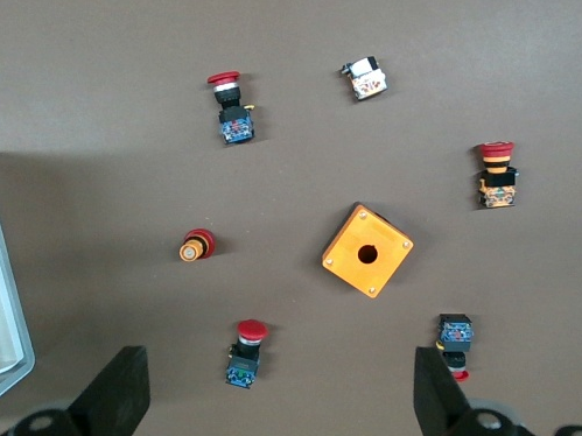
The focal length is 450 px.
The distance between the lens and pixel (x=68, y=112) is 21.7 inches.
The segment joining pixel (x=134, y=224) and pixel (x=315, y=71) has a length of 11.3 inches.
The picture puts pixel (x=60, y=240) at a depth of 22.9 inches.
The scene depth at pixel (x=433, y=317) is 22.3 inches.
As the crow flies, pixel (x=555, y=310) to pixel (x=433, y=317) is 6.2 inches.
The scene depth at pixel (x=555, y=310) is 21.8 inches.
